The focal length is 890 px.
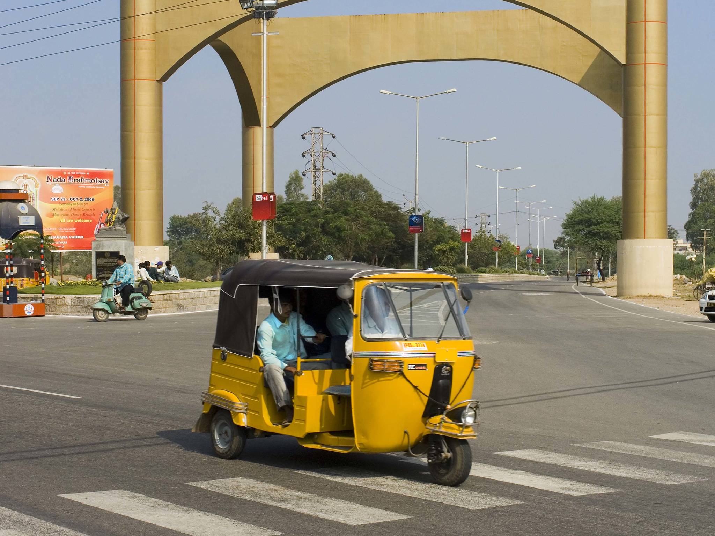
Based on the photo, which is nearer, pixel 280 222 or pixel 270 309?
pixel 270 309

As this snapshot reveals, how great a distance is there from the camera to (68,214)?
62.8 meters

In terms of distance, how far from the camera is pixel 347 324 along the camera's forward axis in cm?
828

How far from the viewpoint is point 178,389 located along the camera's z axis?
43.0 feet

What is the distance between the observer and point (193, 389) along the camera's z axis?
43.0 feet

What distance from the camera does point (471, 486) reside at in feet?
24.2

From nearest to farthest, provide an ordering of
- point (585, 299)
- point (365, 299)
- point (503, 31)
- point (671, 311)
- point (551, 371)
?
point (365, 299) → point (551, 371) → point (671, 311) → point (585, 299) → point (503, 31)

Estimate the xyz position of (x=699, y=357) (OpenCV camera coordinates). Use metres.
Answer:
(6.82, 1.78, 17.80)

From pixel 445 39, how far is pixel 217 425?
147ft

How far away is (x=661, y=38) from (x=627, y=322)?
21254mm

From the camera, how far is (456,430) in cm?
726

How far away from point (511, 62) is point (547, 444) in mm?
43687

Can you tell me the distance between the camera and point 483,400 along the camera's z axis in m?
12.6

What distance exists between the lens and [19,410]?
11.1 m

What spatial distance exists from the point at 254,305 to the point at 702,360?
11.8 meters

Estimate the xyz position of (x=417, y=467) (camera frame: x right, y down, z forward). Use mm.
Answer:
(551, 1838, 8203)

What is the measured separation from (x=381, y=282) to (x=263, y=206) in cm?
2412

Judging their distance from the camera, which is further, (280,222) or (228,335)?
(280,222)

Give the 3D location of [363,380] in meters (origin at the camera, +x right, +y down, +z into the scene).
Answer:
(0.05, 0.94, 7.44)

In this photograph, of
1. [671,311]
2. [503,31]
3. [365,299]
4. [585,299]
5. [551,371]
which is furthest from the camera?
[503,31]

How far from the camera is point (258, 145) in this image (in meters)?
52.9

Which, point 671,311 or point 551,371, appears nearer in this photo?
point 551,371

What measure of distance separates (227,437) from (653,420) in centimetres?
550
